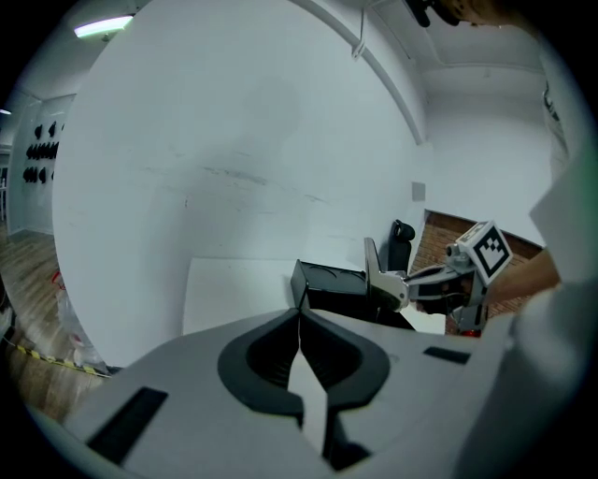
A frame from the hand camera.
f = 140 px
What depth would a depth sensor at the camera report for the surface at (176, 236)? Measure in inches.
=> The camera is 13.8 inches from the surface at (176, 236).
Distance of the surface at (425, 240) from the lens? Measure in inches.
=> Somewhere near 54.3 inches.
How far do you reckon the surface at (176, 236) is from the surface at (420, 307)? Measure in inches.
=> approx 24.4 inches
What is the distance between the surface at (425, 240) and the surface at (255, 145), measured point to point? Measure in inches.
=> About 77.3 inches, straight-line.
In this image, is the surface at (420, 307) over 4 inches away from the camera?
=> Yes.
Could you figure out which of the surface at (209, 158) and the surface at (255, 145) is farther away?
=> The surface at (255, 145) is farther.
